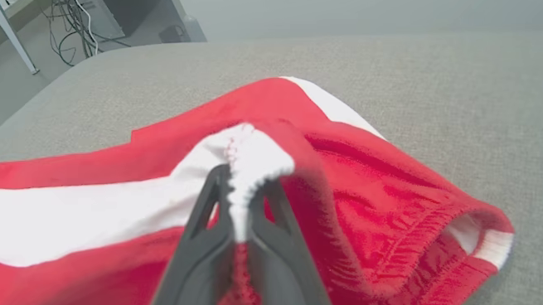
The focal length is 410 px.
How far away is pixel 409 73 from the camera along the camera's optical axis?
33.8cm

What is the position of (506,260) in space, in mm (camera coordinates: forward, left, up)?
(210, -115, -53)

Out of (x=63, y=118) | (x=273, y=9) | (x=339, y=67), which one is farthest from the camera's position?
(x=273, y=9)

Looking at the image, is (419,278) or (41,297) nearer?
(41,297)

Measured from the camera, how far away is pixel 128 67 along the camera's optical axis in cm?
52.0

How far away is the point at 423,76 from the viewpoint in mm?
329

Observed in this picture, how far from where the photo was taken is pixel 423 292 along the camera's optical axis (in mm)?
199

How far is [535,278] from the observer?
0.201 m

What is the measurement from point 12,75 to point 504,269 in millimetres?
1816

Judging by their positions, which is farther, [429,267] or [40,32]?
[40,32]

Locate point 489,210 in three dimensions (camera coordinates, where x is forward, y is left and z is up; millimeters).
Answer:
(209, -106, -28)

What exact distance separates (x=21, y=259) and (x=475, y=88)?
300 millimetres

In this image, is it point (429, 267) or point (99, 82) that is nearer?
point (429, 267)

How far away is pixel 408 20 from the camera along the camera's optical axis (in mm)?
680

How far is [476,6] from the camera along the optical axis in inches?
24.25

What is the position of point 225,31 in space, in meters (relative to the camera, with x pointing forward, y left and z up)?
(0.892, 0.102, 0.269)

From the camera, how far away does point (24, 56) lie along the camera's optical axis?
148.9 cm

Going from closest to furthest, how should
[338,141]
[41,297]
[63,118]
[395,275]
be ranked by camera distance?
[41,297]
[395,275]
[338,141]
[63,118]

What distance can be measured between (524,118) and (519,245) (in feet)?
0.315

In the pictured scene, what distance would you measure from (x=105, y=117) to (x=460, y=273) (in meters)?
0.370

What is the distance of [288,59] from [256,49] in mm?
56

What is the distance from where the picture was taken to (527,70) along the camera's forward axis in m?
0.304

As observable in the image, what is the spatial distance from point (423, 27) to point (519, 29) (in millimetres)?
133
